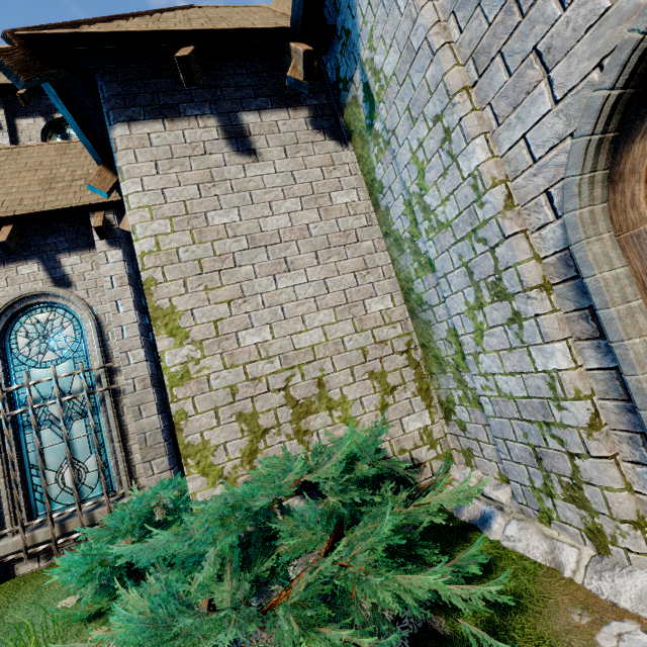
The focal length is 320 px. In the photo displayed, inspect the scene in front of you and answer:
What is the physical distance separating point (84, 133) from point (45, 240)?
2.91 meters

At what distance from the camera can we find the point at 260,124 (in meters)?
4.29

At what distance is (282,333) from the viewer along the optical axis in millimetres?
3822

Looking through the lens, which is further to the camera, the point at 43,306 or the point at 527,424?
the point at 43,306

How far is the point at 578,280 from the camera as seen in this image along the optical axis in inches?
76.3

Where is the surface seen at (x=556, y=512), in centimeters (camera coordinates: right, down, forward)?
(173, 140, 240)

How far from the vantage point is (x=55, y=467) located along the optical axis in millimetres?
5672

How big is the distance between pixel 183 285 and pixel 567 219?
352 centimetres

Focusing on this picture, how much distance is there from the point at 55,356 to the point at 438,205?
696 cm

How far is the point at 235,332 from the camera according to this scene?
3713mm

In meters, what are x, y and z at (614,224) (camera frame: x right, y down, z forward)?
(1.57, -0.53, 1.75)

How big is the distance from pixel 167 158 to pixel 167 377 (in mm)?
2649

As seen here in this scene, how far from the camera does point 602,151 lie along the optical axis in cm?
162

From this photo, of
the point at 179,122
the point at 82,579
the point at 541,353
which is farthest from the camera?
the point at 179,122

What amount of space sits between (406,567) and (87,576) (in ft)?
10.9

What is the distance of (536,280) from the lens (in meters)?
2.11

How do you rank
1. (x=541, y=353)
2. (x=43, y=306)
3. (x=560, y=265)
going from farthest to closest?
(x=43, y=306) → (x=541, y=353) → (x=560, y=265)

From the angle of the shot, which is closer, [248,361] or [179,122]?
[248,361]

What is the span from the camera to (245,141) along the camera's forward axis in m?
4.20

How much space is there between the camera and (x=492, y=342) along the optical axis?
258 cm

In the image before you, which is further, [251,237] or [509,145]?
[251,237]

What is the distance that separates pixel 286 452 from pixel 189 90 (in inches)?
181

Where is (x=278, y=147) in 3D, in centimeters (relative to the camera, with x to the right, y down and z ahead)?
(-60, -233, 428)
